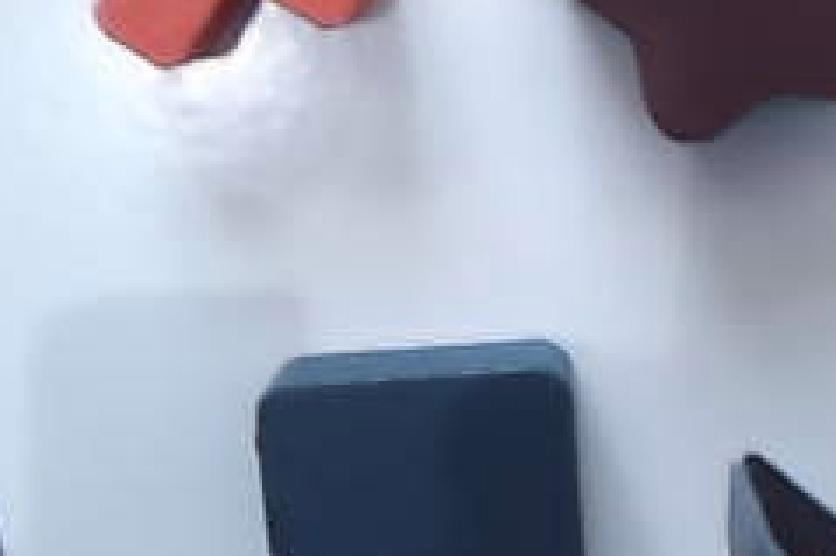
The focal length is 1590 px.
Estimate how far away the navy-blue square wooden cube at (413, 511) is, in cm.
16.9
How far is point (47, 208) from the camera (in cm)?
18.1
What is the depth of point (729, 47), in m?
0.159
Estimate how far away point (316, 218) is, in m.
0.179
